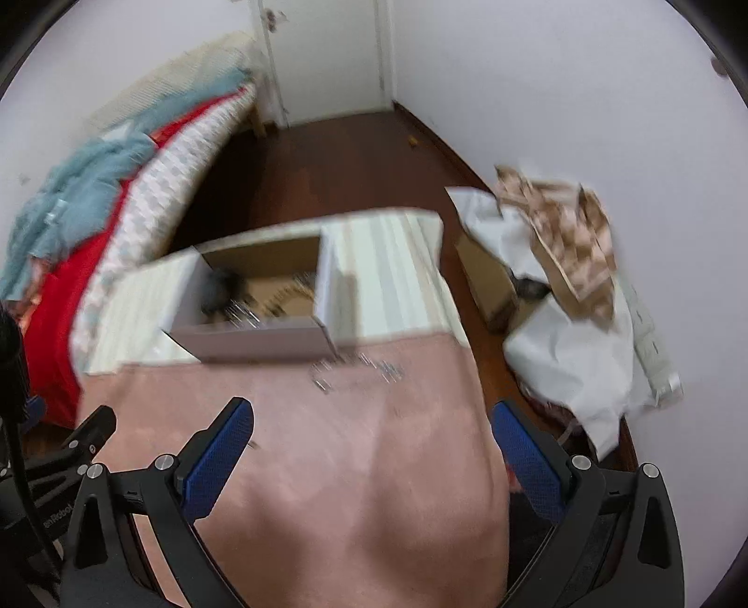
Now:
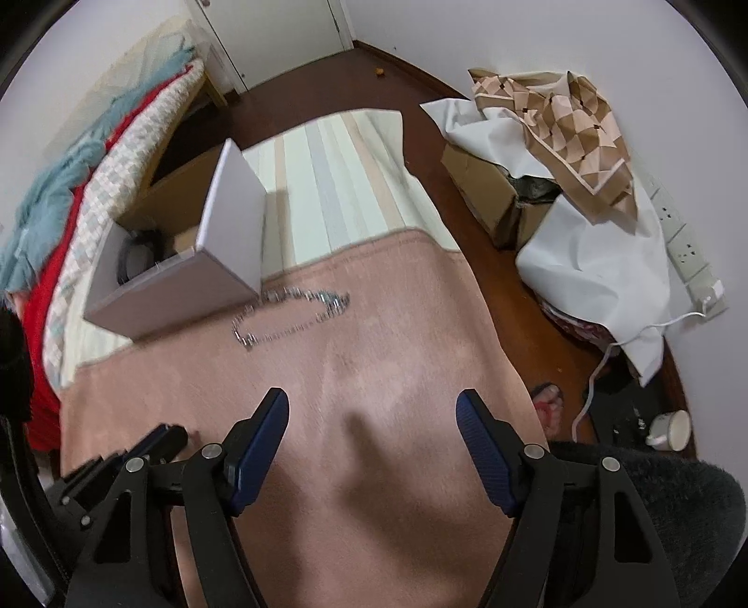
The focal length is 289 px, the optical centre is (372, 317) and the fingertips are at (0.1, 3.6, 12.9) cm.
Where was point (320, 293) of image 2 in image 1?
[382, 363]
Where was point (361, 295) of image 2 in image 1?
[410, 371]
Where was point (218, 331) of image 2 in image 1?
[295, 374]
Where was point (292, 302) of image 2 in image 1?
[360, 366]
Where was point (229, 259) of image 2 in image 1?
[329, 329]
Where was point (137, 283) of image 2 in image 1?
[244, 329]
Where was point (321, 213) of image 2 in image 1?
[383, 302]
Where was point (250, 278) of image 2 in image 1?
[335, 343]
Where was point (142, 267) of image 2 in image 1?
[221, 302]
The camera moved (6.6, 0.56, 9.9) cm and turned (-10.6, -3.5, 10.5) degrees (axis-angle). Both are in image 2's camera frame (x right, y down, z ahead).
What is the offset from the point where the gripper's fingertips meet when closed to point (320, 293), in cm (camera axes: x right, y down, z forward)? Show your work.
In image 1: (382, 363)
Lens distortion: small
Corrected for the turn = (382, 363) rotated by (10.6, 3.5, -10.5) degrees = (403, 305)
Disparity in x = 403 − 320 = 83 px
Pixels from centre = 403 − 372 = 31 px
Depth = (focal length × move right − pixels from centre × move ahead) ÷ disparity = (289 × 6.6 − 31 × 9.9) ÷ 83 = (1907.4 − 306.9) ÷ 83 = 1600.5 ÷ 83 = 19.3 cm
Right of the camera = (x − centre x) × depth ÷ focal length = (320 − 372) × 19.3 ÷ 289 = -3.5 cm
Down from the camera = (y − centre y) × depth ÷ focal length = (293 − 317) × 19.3 ÷ 289 = -1.6 cm
From the fingertips = (right, down, depth) − fingertips = (-3.5, -1.6, 19.3) − (0.1, 3.6, 12.9) = (-3.6, -5.2, 6.4) cm
Between the fingers? no
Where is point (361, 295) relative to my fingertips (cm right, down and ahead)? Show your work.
In image 1: (410, 371)
Lens distortion: small
Corrected for the turn = (410, 371) rotated by (10.6, 3.5, -10.5) degrees = (432, 308)
Disparity in x = 432 − 361 = 71 px
Pixels from centre = 432 − 372 = 60 px
Depth = (focal length × move right − pixels from centre × move ahead) ÷ disparity = (289 × 6.6 − 60 × 9.9) ÷ 71 = (1907.4 − 594) ÷ 71 = 1313.4 ÷ 71 = 18.5 cm
Right of the camera = (x − centre x) × depth ÷ focal length = (361 − 372) × 18.5 ÷ 289 = -0.7 cm
Down from the camera = (y − centre y) × depth ÷ focal length = (295 − 317) × 18.5 ÷ 289 = -1.4 cm
From the fingertips = (right, down, depth) − fingertips = (-0.7, -1.4, 18.5) − (0.1, 3.6, 12.9) = (-0.8, -5.0, 5.6) cm
Between the fingers? no
